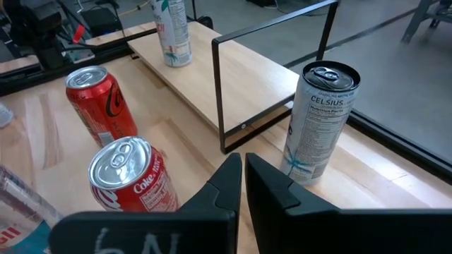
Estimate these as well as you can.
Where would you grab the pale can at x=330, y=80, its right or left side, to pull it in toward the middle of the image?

left

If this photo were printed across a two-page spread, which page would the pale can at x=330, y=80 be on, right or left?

right

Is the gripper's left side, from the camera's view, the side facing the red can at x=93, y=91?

yes

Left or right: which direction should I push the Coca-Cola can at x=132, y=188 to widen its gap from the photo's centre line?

left

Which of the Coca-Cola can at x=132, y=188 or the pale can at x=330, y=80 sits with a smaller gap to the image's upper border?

the pale can

